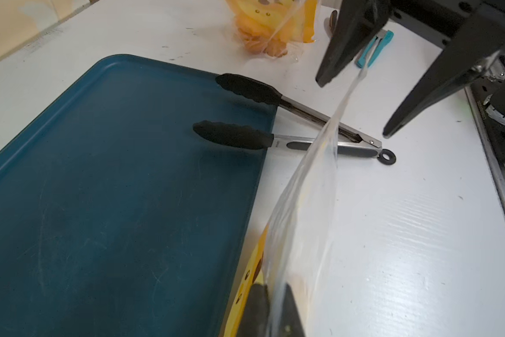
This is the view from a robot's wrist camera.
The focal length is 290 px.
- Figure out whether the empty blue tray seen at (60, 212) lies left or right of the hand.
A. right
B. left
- B.
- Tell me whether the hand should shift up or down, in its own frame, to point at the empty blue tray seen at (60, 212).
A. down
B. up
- A.
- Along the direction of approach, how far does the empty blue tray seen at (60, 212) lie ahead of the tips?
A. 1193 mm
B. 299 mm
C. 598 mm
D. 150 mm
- D.
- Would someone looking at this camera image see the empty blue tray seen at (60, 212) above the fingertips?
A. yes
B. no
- A.
